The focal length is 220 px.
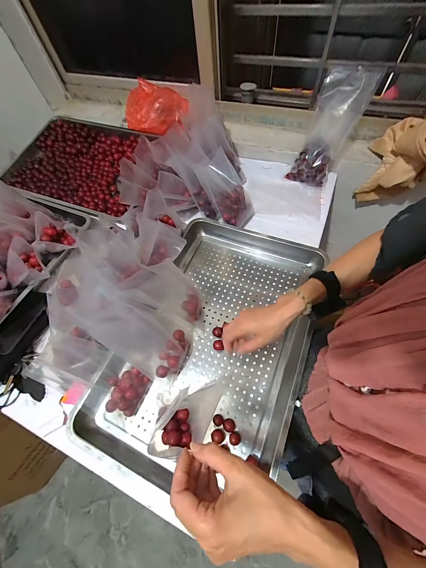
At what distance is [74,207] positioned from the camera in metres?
0.739

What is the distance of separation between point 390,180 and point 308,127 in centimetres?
31.7

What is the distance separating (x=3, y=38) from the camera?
0.819 meters

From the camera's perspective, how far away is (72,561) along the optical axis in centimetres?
101.0

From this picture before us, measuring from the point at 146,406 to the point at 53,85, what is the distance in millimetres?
1350

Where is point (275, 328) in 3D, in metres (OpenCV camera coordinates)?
(0.106, 0.076, 0.380)

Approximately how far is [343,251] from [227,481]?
112.7 cm

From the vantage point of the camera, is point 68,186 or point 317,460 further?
point 68,186

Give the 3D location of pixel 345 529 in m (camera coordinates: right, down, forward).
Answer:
(0.129, 0.239, 0.218)

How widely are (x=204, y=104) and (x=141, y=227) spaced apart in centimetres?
67.2

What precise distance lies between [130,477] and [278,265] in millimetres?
557

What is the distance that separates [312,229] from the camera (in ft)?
2.199

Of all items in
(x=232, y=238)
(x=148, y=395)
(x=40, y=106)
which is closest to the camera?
(x=148, y=395)

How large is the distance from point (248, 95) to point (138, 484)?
124.5 centimetres

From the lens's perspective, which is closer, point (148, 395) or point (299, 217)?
point (148, 395)

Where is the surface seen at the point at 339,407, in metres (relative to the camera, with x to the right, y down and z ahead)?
(0.163, 0.160, 0.292)

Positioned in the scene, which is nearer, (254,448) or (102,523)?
(254,448)

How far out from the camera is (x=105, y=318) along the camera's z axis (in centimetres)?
41.9

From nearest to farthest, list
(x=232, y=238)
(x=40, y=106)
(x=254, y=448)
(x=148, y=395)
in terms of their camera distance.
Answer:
(x=254, y=448), (x=148, y=395), (x=232, y=238), (x=40, y=106)

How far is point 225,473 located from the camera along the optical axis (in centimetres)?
22.6

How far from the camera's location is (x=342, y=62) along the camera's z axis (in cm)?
74.8

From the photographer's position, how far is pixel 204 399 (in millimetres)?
477

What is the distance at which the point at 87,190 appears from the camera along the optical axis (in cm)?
80.4
